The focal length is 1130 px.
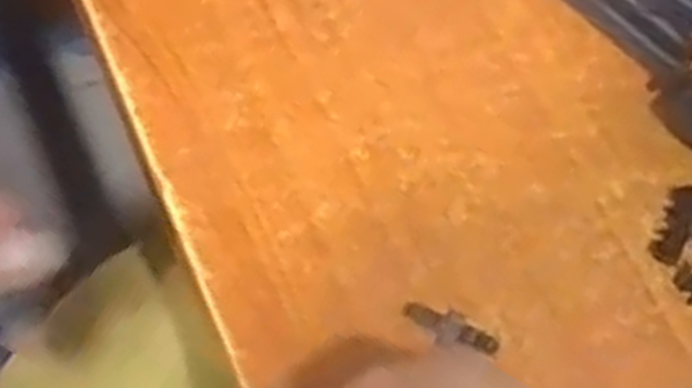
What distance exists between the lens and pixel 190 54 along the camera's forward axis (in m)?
0.458

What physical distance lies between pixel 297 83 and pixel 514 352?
5.41 inches

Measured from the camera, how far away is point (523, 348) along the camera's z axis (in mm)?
424

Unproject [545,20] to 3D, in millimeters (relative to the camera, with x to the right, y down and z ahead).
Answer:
(86, -75, 486)

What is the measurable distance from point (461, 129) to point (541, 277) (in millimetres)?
69

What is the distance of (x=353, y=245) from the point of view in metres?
0.435

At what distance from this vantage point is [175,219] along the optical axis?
424 millimetres

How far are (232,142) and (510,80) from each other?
0.393 ft

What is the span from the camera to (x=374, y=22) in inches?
18.62

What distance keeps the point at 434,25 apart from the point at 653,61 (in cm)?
9.3

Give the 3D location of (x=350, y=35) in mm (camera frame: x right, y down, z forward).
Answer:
(2, -67, 469)

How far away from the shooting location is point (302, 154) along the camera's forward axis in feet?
1.468

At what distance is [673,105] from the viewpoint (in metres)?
0.468

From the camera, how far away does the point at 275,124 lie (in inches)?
17.75

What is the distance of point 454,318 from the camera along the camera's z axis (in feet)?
1.390

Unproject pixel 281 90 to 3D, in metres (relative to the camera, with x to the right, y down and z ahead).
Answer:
(-0.026, -0.042, 0.458)
